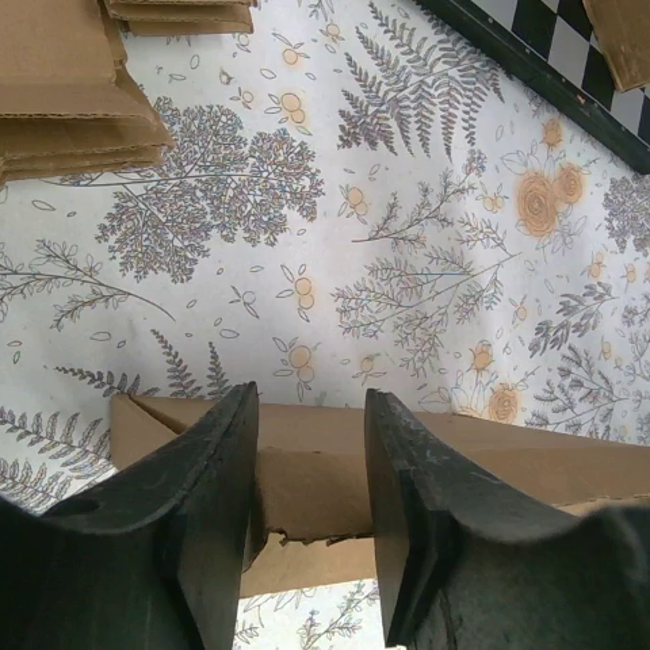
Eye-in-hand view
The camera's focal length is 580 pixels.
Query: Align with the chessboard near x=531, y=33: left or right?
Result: Right
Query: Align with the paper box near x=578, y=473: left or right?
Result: Right
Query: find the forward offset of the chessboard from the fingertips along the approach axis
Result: 30.2 centimeters
